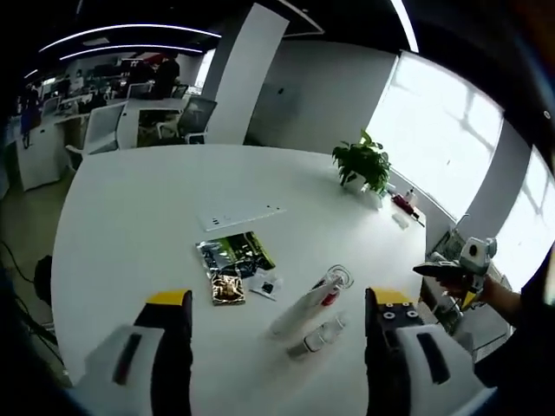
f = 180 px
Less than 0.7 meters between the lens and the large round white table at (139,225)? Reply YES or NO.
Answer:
YES
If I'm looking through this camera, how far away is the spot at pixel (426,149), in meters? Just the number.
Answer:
1.704
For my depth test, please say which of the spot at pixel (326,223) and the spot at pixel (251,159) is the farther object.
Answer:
spot at pixel (251,159)
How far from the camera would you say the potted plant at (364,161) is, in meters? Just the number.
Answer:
0.904
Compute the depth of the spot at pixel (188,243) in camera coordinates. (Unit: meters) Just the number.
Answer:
0.375
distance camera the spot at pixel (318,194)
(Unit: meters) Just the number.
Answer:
0.833
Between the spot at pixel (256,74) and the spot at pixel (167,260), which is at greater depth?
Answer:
spot at pixel (256,74)
